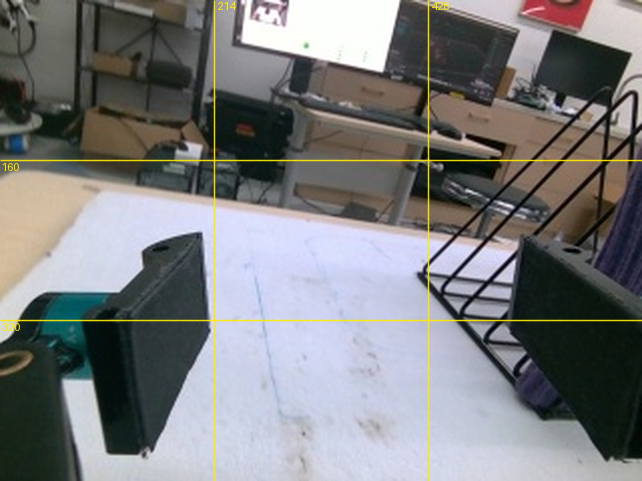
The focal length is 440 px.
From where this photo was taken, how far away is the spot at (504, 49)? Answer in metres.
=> It's roughly 1.87 m from the lens.
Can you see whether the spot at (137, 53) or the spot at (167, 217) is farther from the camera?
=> The spot at (137, 53).
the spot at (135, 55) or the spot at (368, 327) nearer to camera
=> That's the spot at (368, 327).
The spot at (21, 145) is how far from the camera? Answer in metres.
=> I'd say 2.34 m.
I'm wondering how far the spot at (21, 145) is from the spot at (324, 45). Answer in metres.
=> Somewhere around 1.79 m.
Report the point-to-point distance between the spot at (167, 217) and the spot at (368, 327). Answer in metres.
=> 0.20 m
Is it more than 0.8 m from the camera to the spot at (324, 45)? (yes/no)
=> Yes.
